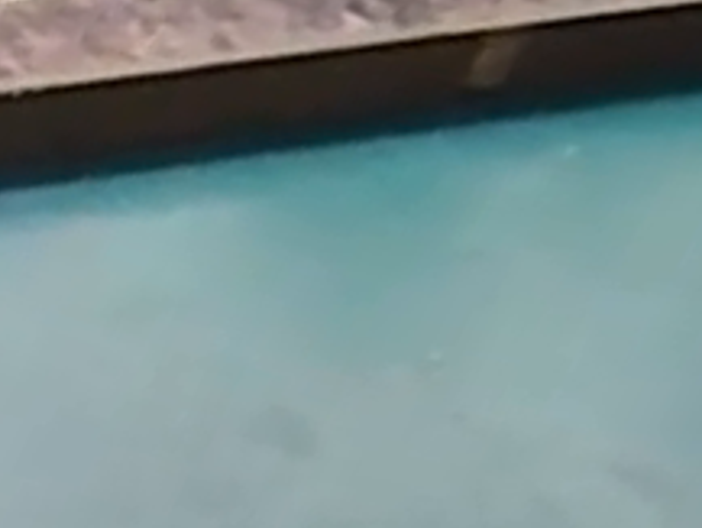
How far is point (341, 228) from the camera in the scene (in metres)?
0.350

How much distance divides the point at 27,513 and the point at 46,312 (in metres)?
0.046

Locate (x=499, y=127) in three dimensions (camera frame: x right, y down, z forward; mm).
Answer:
(26, -24, 375)

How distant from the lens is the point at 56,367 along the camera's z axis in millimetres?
309

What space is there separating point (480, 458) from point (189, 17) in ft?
0.323

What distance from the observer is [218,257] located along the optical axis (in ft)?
1.113

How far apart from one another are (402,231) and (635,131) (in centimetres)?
5.9

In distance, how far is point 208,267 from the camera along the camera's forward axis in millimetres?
336

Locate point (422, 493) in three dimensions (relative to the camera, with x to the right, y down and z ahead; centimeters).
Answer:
(1.0, 3.2, 29.9)

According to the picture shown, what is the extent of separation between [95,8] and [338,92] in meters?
0.044

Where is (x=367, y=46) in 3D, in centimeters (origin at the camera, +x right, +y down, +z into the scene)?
(0.3, -3.7, 36.5)

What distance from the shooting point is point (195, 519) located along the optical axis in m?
0.290

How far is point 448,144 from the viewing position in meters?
0.371

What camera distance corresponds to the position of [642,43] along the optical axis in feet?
1.278

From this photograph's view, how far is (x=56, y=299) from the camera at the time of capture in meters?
0.323

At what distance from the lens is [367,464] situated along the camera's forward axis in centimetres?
30.5

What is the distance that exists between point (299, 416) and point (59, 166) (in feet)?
0.214
